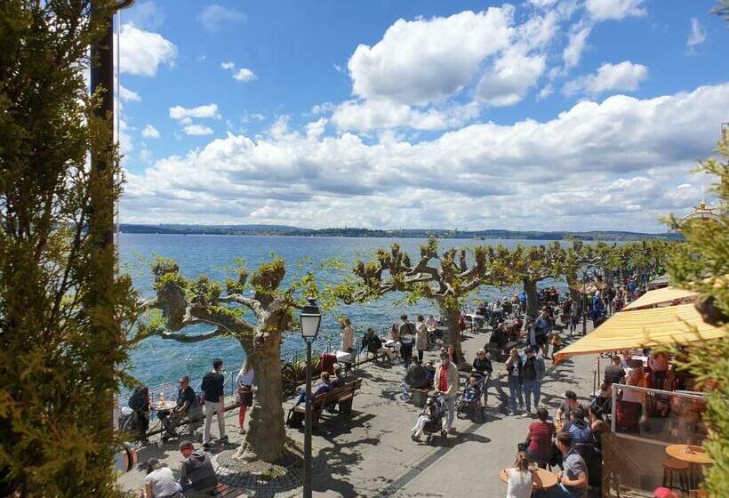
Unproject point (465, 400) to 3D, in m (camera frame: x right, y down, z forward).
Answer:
(2.71, 4.07, 12.30)

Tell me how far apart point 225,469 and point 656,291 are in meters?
12.1

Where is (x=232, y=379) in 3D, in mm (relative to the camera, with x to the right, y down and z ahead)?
(-4906, 4840, 17016)

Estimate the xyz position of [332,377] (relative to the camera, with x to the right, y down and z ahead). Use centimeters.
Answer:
(-88, 358, 1275)

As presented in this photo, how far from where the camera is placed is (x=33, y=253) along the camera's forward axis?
2820 millimetres

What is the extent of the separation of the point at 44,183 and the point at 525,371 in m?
11.5

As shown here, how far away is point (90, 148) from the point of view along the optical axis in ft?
10.4

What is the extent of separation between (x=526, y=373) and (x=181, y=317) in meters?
8.64

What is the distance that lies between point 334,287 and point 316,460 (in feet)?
17.4

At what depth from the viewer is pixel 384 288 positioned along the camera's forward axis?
17.0 meters

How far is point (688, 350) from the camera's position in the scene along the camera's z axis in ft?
8.26

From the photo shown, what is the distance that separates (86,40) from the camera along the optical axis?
3.14 meters

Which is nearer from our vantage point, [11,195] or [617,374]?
[11,195]

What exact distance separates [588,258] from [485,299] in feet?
45.2

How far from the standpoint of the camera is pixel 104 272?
3.10 metres

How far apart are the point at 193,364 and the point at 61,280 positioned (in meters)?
25.5

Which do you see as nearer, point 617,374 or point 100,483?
point 100,483

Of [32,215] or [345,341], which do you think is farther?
[345,341]

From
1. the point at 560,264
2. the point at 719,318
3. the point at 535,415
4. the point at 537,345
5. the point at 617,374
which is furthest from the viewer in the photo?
the point at 560,264

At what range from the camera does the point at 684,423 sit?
24.0 ft

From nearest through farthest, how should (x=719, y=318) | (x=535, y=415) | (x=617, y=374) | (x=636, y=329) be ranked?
(x=719, y=318) → (x=636, y=329) → (x=617, y=374) → (x=535, y=415)

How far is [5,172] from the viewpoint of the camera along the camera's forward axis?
2699 mm

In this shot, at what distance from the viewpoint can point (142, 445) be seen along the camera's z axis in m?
10.7
